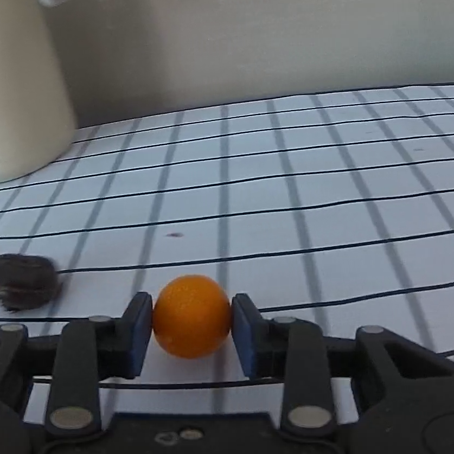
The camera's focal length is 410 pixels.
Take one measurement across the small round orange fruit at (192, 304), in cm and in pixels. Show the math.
Actual size ≈ 3.0 cm
Edge pixels: (192, 275), (192, 358)
Size in pixels = 358 − 275 = 83 px
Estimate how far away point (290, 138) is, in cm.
33.1
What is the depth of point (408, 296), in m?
0.17
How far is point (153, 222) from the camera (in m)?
0.27
